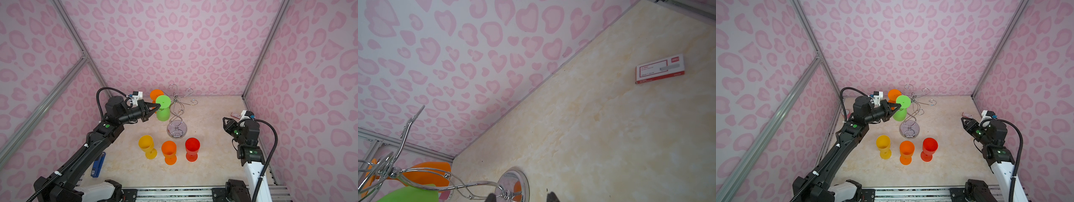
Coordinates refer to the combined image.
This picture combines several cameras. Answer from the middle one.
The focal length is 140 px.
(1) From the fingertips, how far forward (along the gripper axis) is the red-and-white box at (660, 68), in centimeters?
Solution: 23.2
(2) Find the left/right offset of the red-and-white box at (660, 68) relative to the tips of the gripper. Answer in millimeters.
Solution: 286 to the right
